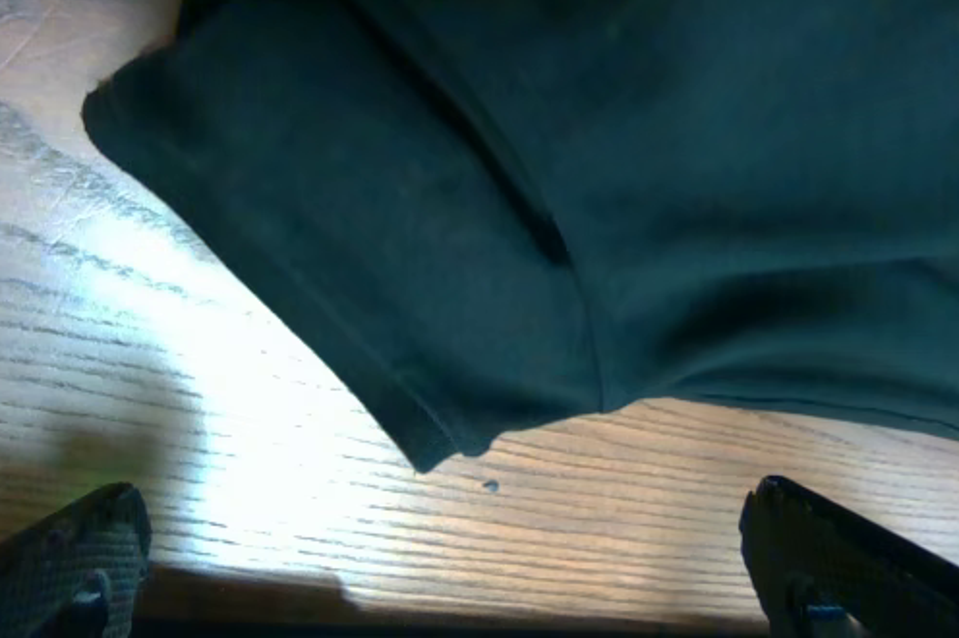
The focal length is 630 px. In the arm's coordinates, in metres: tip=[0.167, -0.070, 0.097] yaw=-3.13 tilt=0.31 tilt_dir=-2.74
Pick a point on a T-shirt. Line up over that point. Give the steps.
T-shirt: at (590, 174)
Going straight down, the gripper lands at: (346, 295)
Gap right in the image ≈ 0.079 m
Gap up in the image ≈ 0.032 m
Image right, in the arm's axes = (cos(yaw), sin(yaw)) = (cos(-3.13), sin(-3.13)) = (-1.000, -0.012)
Image up, in the arm's axes = (-sin(yaw), cos(yaw)) = (0.012, -1.000)
Move = gap right × image right + gap up × image up = 0.079 × (-1.000, -0.012) + 0.032 × (0.012, -1.000) = (-0.079, -0.033) m
New position = tip + move = (0.167, -0.070) + (-0.079, -0.033) = (0.088, -0.103) m
Distance to move = √((-0.079)² + (-0.033)²) = 0.086 m
Lined up before moving (within 0.02 m)? 0.086 ≥ 0.02, so no
